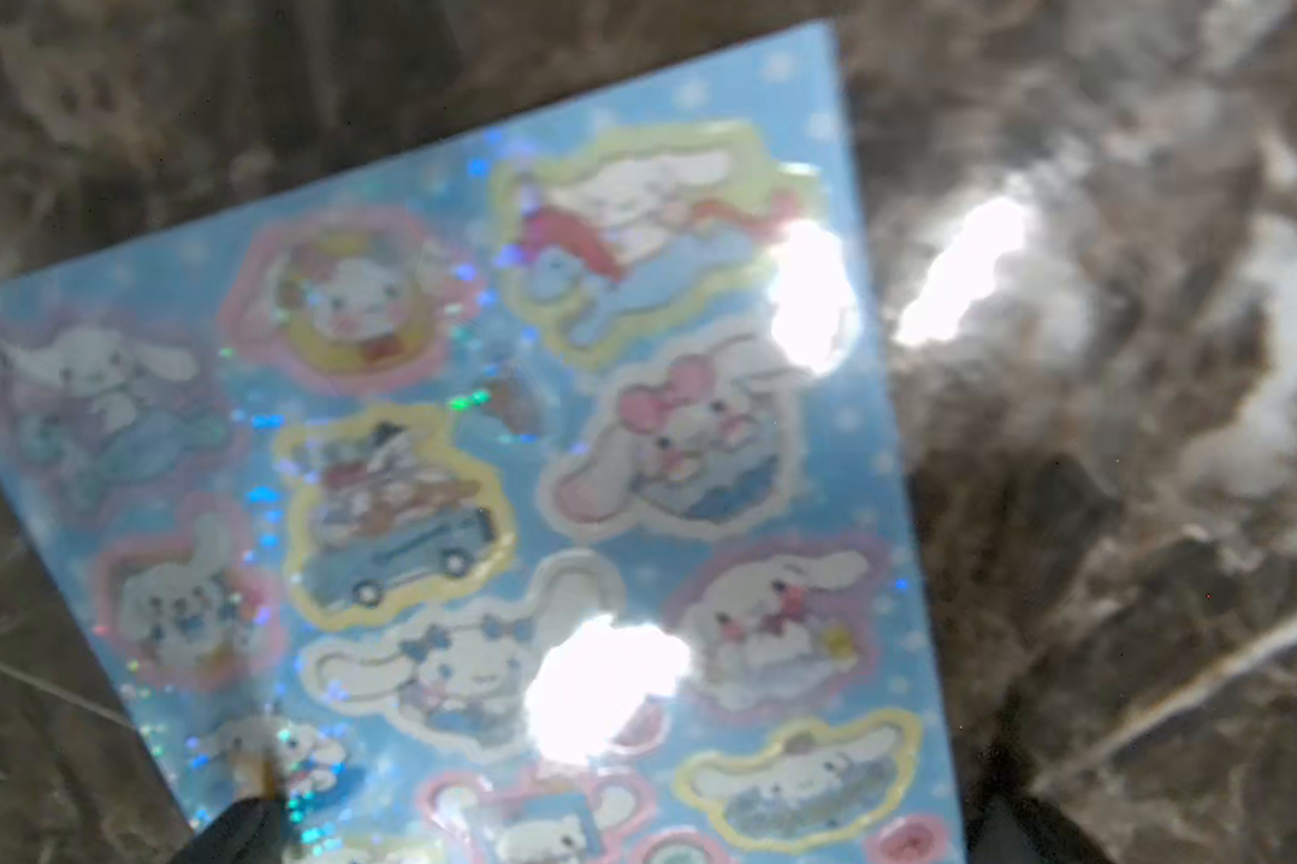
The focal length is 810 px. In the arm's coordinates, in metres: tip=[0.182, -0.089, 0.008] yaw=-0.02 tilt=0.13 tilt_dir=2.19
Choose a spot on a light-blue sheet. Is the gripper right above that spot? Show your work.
Light-blue sheet: pixel (545, 502)
Going straight down, the gripper lands at: (629, 828)
Error right in the image ≈ -0.009 m
Error up in the image ≈ 0.042 m
Image right, in the arm's axes = (cos(yaw), sin(yaw)) = (cos(-0.02), sin(-0.02)) = (1.000, -0.020)
Image up, in the arm's axes = (-sin(yaw), cos(yaw)) = (0.020, 1.000)
Move = error right × image right + error up × image up = -0.009 × (1.000, -0.020) + 0.042 × (0.020, 1.000) = (-0.008, 0.042) m
New position = tip + move = (0.182, -0.089) + (-0.008, 0.042) = (0.174, -0.047) m
Distance to move = √((-0.008)² + 0.042²) = 0.043 m
Lined up (within 0.02 m)? 0.043 ≥ 0.02, so no
